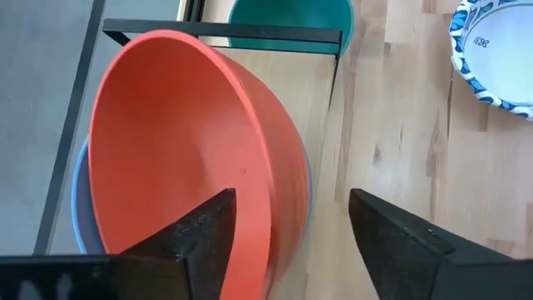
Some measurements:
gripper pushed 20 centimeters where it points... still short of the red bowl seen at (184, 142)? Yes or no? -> No
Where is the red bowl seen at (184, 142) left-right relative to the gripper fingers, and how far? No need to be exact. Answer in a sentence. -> The horizontal offset in the image from the tool tip to the red bowl seen at (184, 142) is 7 centimeters to the left.
